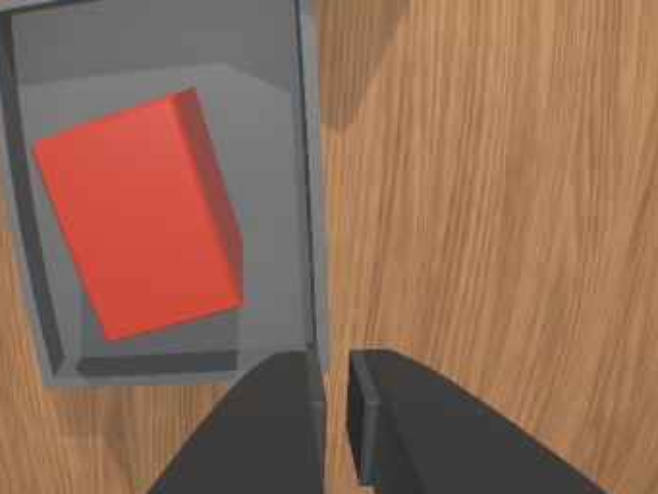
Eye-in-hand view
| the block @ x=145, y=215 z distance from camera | 0.122m |
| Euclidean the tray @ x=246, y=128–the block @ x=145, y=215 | 0.059m |
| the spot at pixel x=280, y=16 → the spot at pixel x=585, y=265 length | 0.145m |
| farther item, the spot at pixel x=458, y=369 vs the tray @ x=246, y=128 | The spot at pixel x=458, y=369 |
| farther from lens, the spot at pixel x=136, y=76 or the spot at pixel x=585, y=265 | The spot at pixel x=585, y=265 |
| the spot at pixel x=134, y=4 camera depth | 0.154m |
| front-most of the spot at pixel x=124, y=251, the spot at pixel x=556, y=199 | The spot at pixel x=124, y=251 |
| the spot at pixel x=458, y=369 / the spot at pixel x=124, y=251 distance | 0.139m |
